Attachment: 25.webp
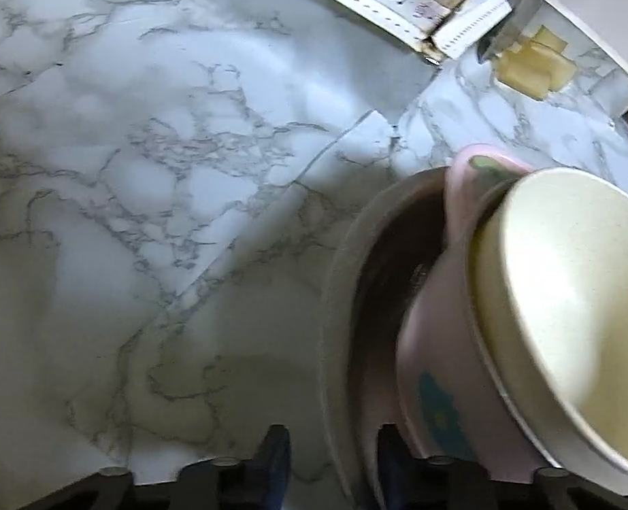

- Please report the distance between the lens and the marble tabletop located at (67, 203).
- About 7.5 in.
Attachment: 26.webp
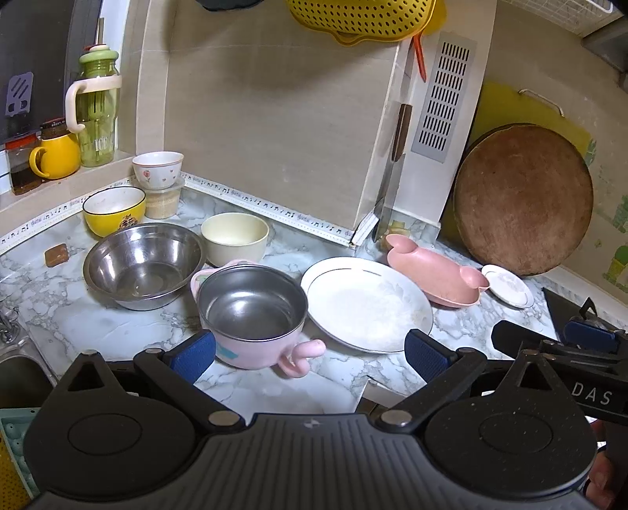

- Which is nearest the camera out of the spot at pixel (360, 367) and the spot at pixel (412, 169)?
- The spot at pixel (360, 367).
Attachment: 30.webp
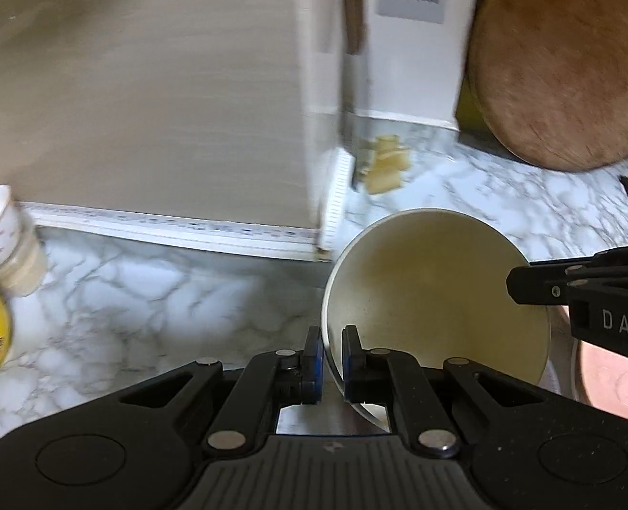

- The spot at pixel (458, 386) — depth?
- About 3.2 in.
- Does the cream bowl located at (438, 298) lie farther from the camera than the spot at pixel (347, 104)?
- No.
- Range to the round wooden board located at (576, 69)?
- About 12.8 in.
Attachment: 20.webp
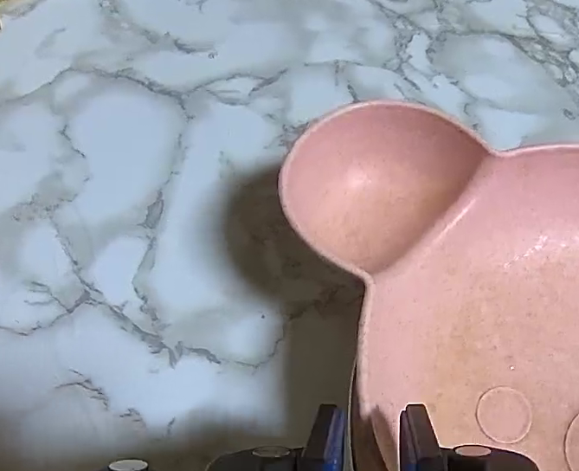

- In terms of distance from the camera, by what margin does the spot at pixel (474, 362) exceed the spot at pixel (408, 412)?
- About 2.3 in.
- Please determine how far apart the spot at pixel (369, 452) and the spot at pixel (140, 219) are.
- About 6.0 in.
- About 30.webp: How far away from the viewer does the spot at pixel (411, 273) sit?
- About 7.5 in.
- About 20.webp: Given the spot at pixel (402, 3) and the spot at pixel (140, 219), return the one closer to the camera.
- The spot at pixel (140, 219).
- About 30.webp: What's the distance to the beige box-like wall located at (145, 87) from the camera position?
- About 8.7 in.
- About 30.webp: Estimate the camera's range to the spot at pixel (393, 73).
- About 16.3 in.
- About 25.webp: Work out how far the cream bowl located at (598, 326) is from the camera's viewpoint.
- About 6.5 in.
